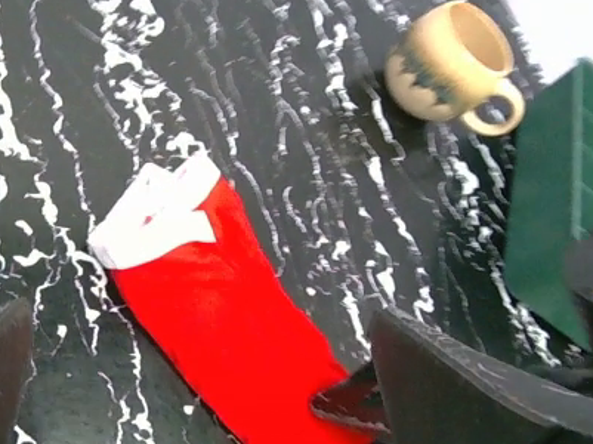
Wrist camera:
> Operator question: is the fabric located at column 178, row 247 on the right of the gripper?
no
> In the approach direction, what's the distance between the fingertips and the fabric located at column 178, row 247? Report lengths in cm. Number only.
15.7
